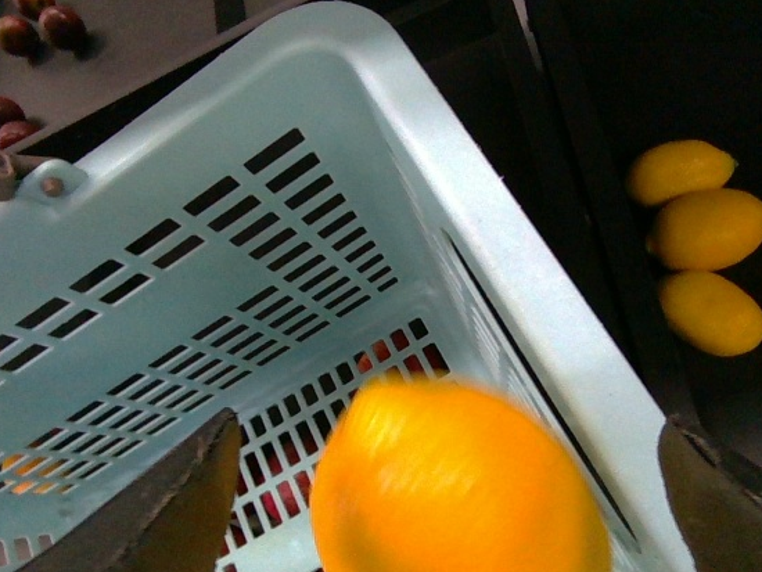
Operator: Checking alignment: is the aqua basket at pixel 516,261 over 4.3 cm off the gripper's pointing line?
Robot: No.
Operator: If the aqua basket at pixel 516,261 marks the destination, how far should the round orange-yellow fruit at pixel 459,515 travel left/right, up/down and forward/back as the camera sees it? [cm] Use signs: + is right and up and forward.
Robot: (1.5, 6.0, 0.9)
